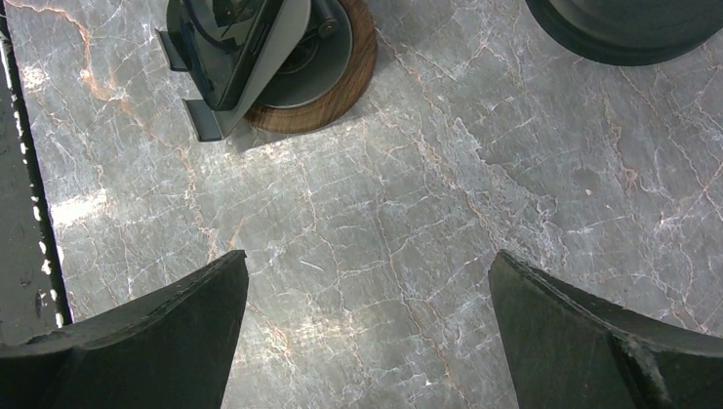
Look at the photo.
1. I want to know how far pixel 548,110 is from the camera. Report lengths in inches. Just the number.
8.6
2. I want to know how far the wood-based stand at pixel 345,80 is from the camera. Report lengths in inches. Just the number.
8.9
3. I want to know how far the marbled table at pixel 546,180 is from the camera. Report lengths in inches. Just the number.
8.5
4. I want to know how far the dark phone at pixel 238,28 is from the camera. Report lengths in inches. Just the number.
7.3
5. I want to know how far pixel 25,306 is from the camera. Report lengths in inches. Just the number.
10.0
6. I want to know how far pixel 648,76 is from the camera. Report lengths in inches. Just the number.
8.3
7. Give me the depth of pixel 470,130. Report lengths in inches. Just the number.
8.8
